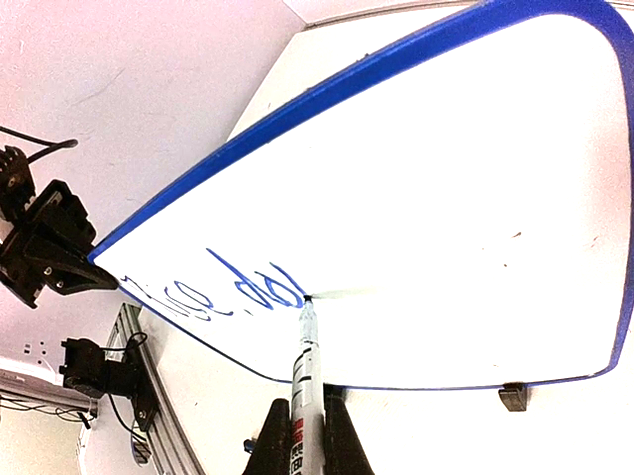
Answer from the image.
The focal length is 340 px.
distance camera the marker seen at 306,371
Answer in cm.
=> 10.8 cm.
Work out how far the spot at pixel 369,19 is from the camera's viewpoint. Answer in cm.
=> 47.8 cm.
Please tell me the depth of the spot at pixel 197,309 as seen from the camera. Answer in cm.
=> 21.1 cm.
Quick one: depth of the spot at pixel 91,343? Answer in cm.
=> 47.9 cm.
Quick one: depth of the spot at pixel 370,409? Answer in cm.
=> 26.1 cm.
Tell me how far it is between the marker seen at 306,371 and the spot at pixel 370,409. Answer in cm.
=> 19.0 cm.
